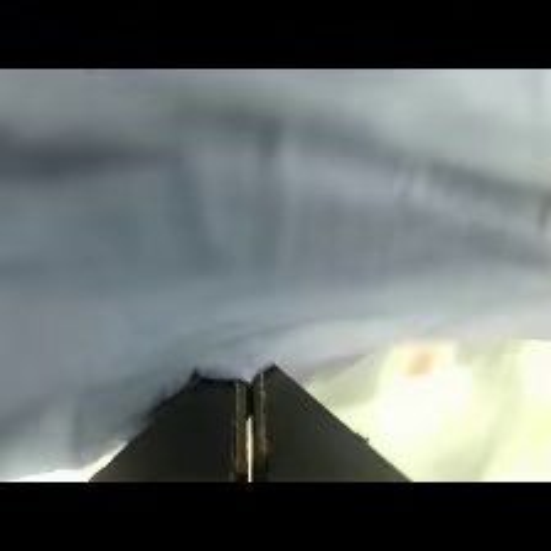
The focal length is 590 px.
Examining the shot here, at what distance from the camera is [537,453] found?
730 mm

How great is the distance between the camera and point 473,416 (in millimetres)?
564

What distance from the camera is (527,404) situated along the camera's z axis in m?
0.65
